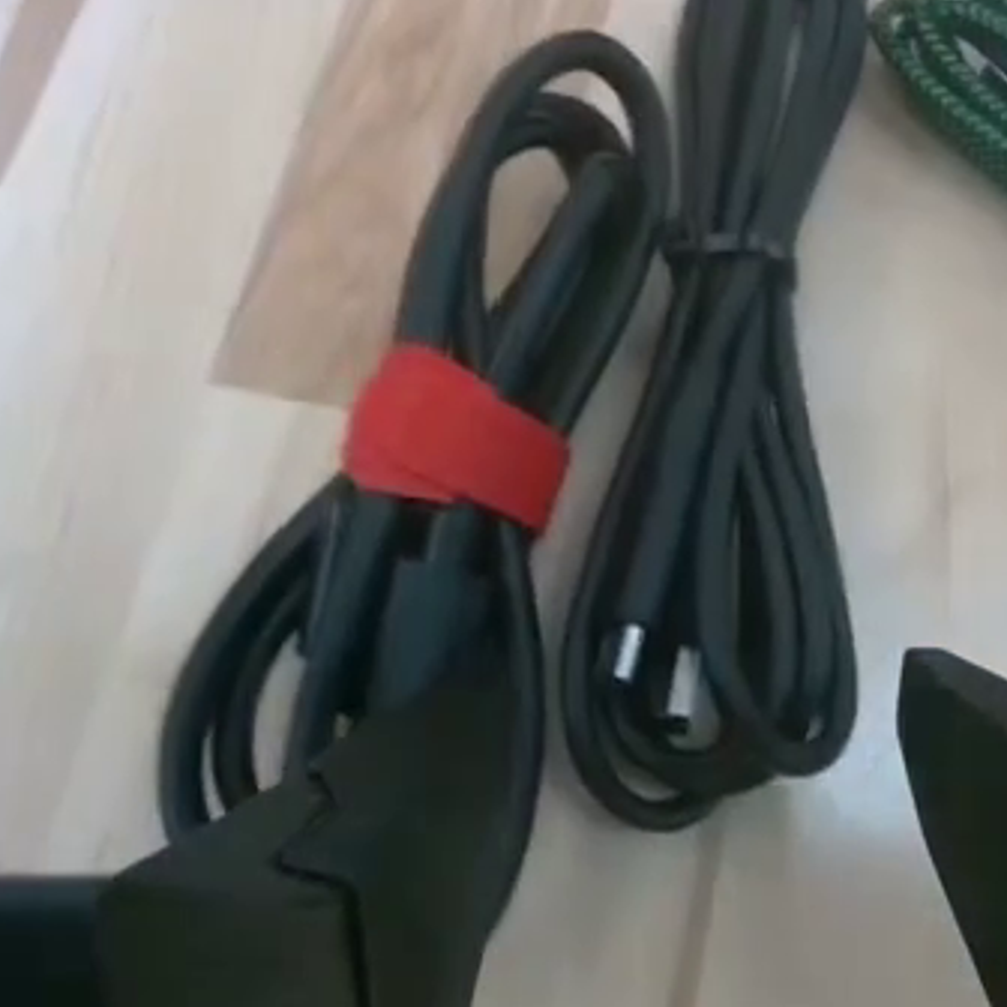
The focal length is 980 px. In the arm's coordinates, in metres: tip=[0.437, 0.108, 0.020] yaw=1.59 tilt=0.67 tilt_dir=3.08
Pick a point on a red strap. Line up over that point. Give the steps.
Red strap: at (457, 436)
Spot straight below the gripper: (690, 703)
Gap right in the picture ≈ -0.030 m
Gap up in the picture ≈ 0.032 m
Picture right, in the arm's axes = (cos(yaw), sin(yaw)) = (cos(1.59), sin(1.59)) = (-0.019, 1.000)
Picture up, in the arm's axes = (-sin(yaw), cos(yaw)) = (-1.000, -0.019)
Move = gap right * picture right + gap up * picture up = -0.030 * (-0.019, 1.000) + 0.032 * (-1.000, -0.019) = (-0.031, -0.031) m
Goal = tip + move = (0.437, 0.108) + (-0.031, -0.031) = (0.406, 0.077) m
Distance to move = sqrt((-0.031)^2 + (-0.031)^2) = 0.044 m
Lined up before moving (within 0.02 m)? 0.044 >= 0.02, so no
